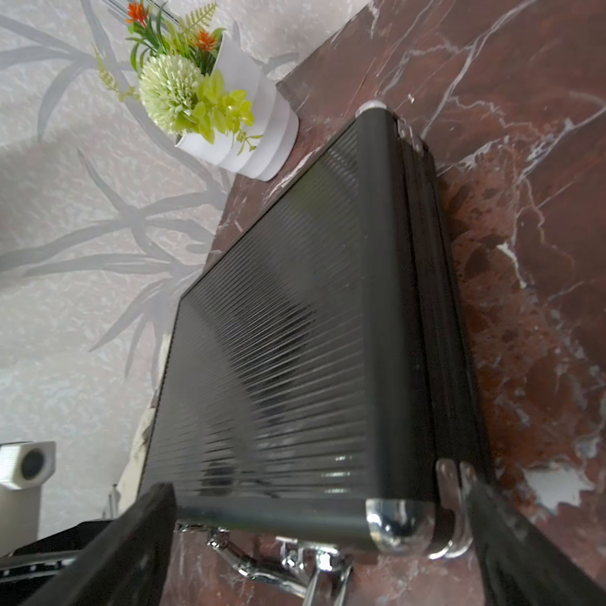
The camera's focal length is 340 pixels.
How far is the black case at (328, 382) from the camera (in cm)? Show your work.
Real size ~ 19.5 cm
Opposite edges: (304, 539), (371, 108)
Apparent size = sqrt((371 - 304)**2 + (539 - 108)**2) = 436 px
Depth = focal length * real size / apparent size = 340 * 19.5 / 436 = 15.2 cm
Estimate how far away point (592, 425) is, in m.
0.13
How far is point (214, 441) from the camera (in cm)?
21.3
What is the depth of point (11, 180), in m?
0.50
